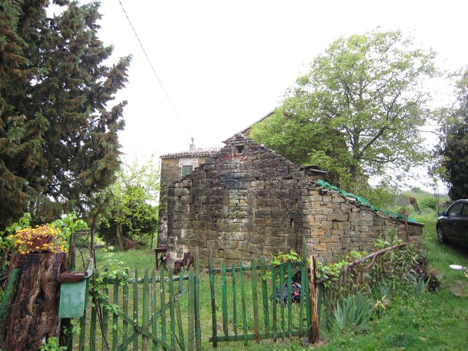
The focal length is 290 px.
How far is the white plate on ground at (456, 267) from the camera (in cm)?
660.5
